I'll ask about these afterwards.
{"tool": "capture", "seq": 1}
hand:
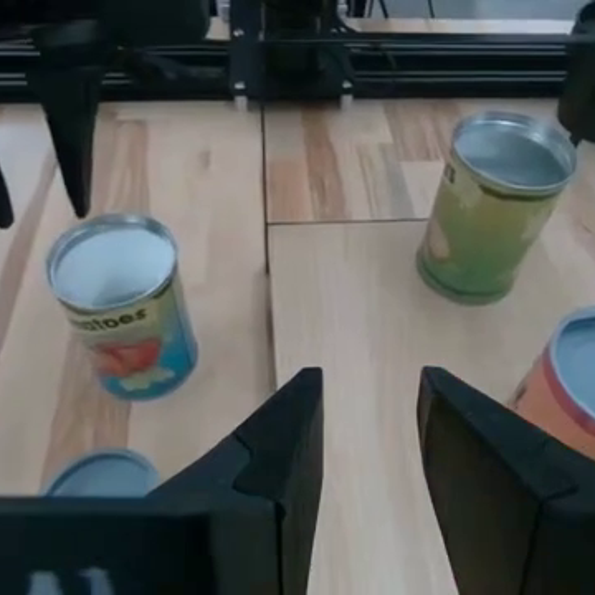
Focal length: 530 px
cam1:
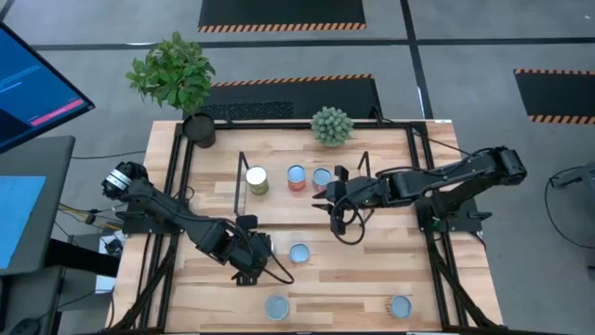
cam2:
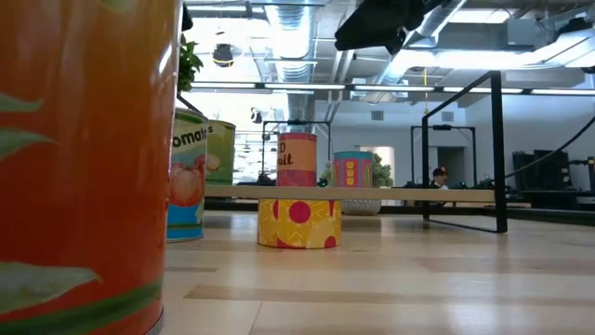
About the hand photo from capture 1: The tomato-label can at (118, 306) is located 20 cm from the end effector's fingertips.
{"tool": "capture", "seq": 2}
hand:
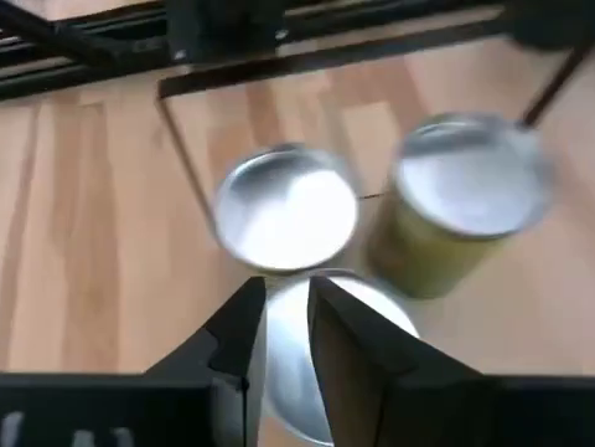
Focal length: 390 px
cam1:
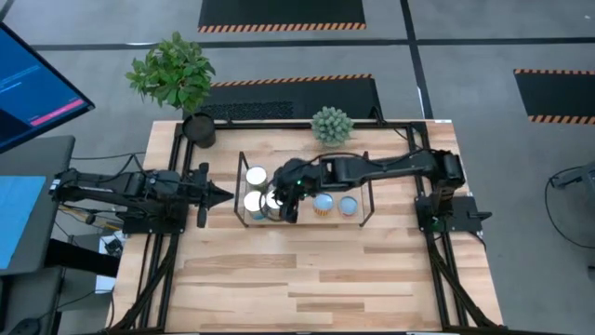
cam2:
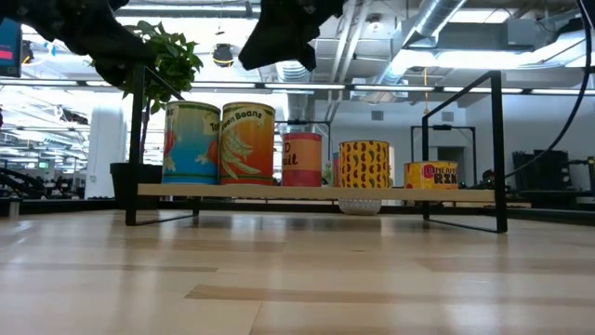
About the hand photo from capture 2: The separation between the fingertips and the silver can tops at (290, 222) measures 8 cm.
